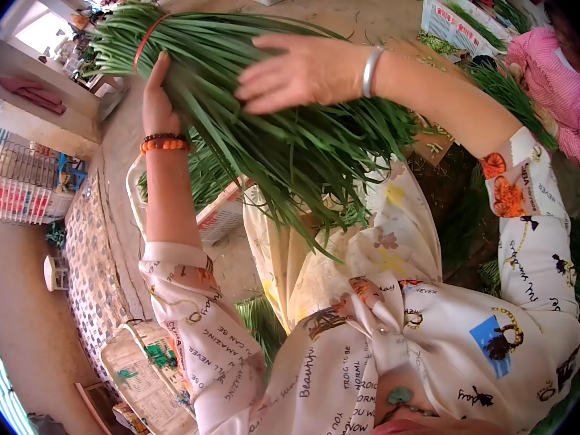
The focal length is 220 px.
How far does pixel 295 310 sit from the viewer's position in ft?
1.302

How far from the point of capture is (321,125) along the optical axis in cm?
24.1

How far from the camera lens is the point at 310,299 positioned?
0.363 m

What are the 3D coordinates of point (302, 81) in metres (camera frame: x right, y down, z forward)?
(0.011, -0.118, 0.167)

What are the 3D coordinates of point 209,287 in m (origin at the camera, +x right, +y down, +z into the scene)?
(-0.087, 0.075, 0.221)

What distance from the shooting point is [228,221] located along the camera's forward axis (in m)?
0.902

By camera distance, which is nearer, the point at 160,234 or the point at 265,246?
the point at 160,234

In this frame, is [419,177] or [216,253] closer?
[419,177]

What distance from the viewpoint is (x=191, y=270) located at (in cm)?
21.6

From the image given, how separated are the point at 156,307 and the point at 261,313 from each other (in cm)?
69.5

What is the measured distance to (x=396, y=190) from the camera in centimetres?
41.7

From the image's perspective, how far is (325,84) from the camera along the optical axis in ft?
0.542

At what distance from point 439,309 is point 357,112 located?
229 mm

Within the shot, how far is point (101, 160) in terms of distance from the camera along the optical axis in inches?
62.27

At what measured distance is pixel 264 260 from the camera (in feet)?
1.654

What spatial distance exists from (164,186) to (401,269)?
13.45 inches

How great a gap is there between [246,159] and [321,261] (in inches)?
9.69

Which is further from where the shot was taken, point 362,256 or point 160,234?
point 362,256

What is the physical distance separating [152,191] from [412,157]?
97.2 cm

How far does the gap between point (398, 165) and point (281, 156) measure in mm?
330

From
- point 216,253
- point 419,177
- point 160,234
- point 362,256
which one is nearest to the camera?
point 160,234

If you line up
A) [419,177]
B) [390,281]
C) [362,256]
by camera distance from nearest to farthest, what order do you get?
1. [390,281]
2. [362,256]
3. [419,177]

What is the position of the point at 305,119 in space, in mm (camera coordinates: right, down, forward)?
(18, -112, 238)
